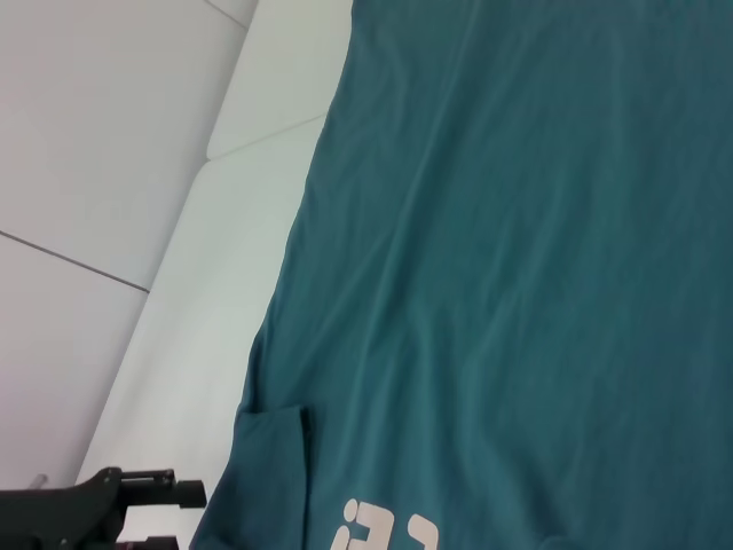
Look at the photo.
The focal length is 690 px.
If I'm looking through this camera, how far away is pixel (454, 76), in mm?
500 millimeters
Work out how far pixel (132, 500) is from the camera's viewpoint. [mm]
447 millimeters
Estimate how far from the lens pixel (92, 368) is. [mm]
836 millimeters
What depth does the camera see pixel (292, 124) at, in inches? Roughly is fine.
28 inches
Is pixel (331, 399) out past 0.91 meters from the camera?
no
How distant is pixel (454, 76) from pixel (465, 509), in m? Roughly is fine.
0.30 meters
